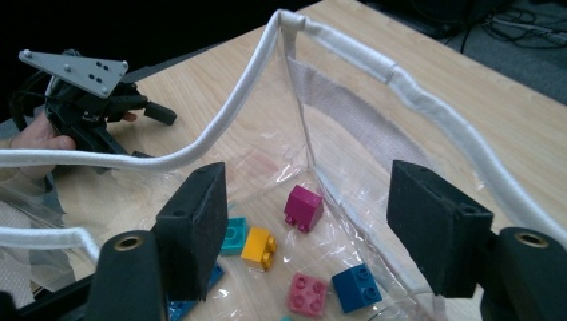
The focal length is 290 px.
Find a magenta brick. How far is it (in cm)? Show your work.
Location: (304, 205)
Opposite edges: (296, 224), (312, 191)
Size in pixels = sqrt((312 - 296)^2 + (224 - 191)^2) = 37 px
Physical size: about 3.9 cm
Distance = focal length * physical size / size in pixels = 290 * 3.9 / 37 = 30.6 cm
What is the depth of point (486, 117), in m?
0.38
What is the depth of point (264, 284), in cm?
27.9
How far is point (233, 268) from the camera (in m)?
0.29
